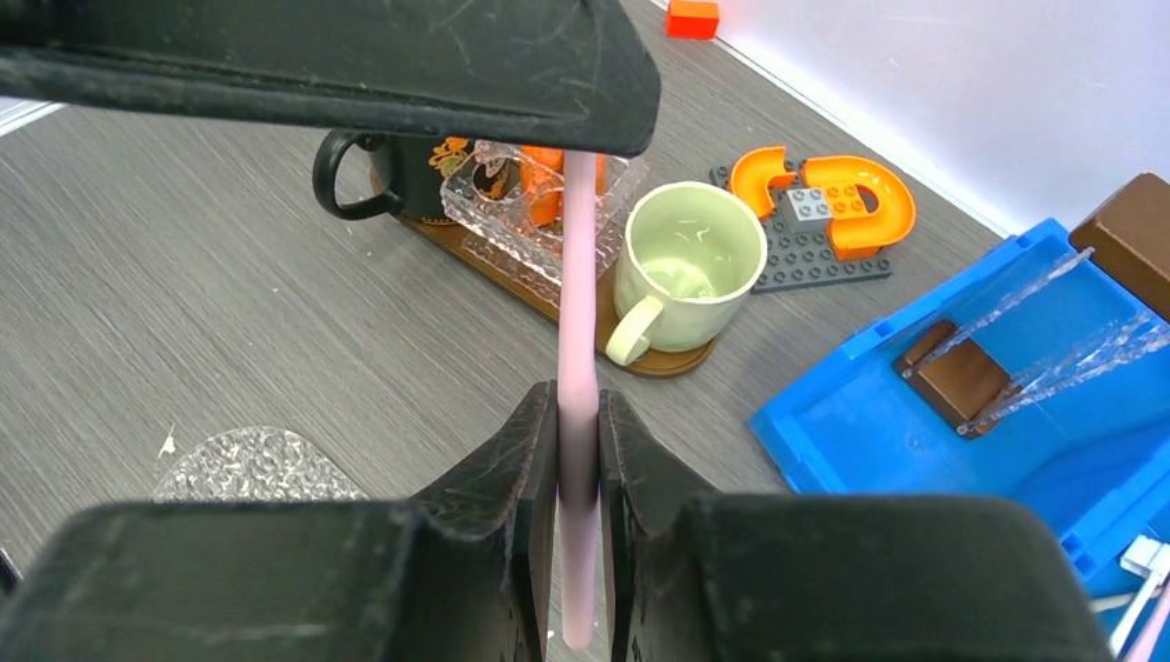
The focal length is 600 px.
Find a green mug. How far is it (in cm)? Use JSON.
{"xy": [693, 258], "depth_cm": 43.7}
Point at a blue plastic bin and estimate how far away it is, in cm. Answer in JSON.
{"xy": [1074, 455], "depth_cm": 41.5}
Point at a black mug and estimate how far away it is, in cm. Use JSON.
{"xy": [415, 162], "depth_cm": 38.8}
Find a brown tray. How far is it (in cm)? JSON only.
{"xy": [660, 364], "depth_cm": 42.1}
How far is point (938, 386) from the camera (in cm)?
44.0
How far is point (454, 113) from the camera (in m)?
0.08
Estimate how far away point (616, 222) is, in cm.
38.4
